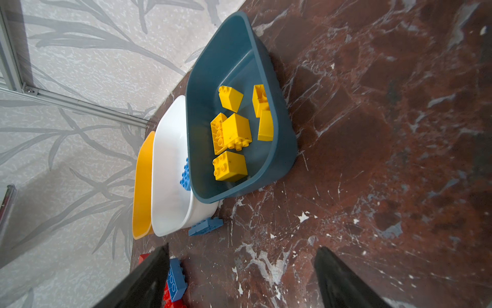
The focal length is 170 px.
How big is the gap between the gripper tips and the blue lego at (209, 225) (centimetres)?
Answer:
Distance from the claw tips to the blue lego at (209, 225) is estimated at 19.5 cm.
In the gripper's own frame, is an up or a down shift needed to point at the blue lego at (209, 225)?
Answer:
For pointing at the blue lego at (209, 225), the required vertical shift in the tool frame is down.
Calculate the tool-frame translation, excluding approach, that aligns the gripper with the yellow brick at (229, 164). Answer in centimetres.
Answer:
In the tool frame, pointing the fingers straight at the yellow brick at (229, 164) calls for a shift of 1.2 cm to the left and 3.4 cm down.
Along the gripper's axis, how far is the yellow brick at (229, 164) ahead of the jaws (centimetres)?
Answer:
Counting only the direction the gripper points, the yellow brick at (229, 164) is ahead of the jaw tips by 15.2 cm.
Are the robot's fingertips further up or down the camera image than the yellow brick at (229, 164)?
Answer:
The robot's fingertips are further down in the camera image.
